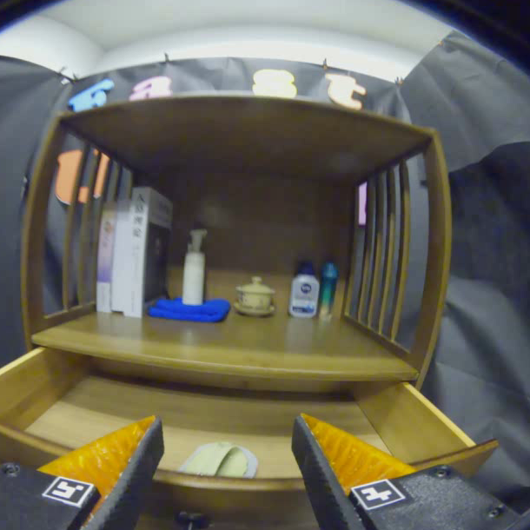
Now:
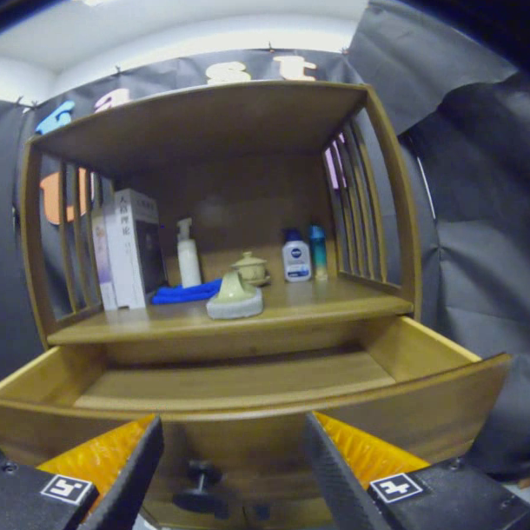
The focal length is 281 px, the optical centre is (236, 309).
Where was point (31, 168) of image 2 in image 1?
[53, 144]
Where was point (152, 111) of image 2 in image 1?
[190, 109]
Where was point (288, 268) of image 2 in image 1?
[295, 302]
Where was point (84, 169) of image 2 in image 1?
[107, 156]
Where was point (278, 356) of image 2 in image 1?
[266, 392]
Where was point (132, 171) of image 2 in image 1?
[155, 166]
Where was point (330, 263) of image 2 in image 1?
[336, 304]
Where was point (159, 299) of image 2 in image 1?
[156, 311]
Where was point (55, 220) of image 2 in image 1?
[65, 199]
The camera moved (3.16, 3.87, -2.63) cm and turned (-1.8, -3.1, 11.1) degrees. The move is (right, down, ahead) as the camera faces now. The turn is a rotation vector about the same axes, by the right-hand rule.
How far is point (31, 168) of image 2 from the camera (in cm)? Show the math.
In image 1: (53, 144)
Lens distortion: too large to triangulate
Depth: about 30.1 cm
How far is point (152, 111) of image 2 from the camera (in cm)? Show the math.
In image 1: (190, 109)
Lens distortion: too large to triangulate
Depth: about 31.6 cm
